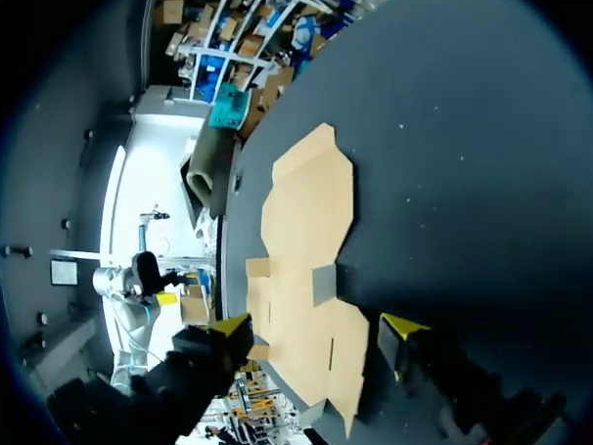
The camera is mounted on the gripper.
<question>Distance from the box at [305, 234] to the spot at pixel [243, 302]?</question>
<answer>Close to 383 millimetres.</answer>
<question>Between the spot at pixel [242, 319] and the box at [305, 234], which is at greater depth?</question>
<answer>The box at [305, 234] is more distant.</answer>
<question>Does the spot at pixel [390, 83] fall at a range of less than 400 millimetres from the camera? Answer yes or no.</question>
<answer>yes</answer>
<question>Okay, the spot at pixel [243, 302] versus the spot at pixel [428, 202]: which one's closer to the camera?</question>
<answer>The spot at pixel [428, 202] is closer to the camera.</answer>
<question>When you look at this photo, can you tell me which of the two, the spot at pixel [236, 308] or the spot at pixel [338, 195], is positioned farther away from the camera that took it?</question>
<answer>I think the spot at pixel [236, 308].</answer>
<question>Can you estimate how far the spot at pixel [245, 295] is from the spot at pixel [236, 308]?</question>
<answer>roughly 140 millimetres</answer>
